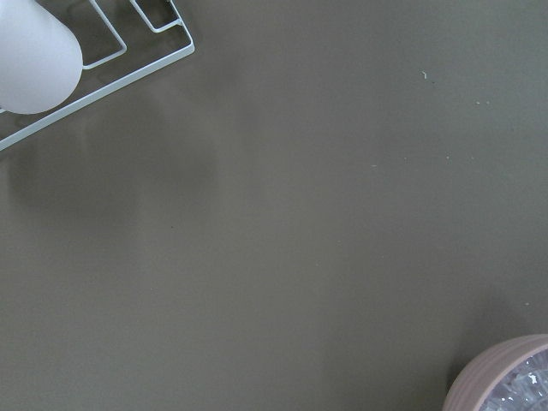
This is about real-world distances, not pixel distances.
How far is point column 390, row 388 away from point column 276, row 129? Reply in plain English.
Answer:
Taking depth into account, point column 390, row 388 and point column 276, row 129 are 0.264 meters apart.
How far is point column 212, row 175 away from point column 44, row 212? Reply in plain English.
Answer:
As the crow flies, point column 212, row 175 to point column 44, row 212 is 0.153 meters.
distance camera point column 148, row 82
Reply in plain English.
Answer:
The photo places point column 148, row 82 at a depth of 0.369 meters.
Point column 276, row 129 — depth? Reply in plain English.
Answer:
Seen from the camera, point column 276, row 129 lies at a depth of 0.376 meters.
For this image, determine the depth of point column 50, row 256. Reply in plain English.
Answer:
The photo places point column 50, row 256 at a depth of 0.354 meters.
What's the z-distance of point column 44, row 212 from the camera? Reply in plain English.
Answer:
The distance between the lens and point column 44, row 212 is 0.355 meters.
distance from camera to point column 212, row 175? Reply in plain English.
Answer:
From the lens, point column 212, row 175 is about 0.369 meters away.
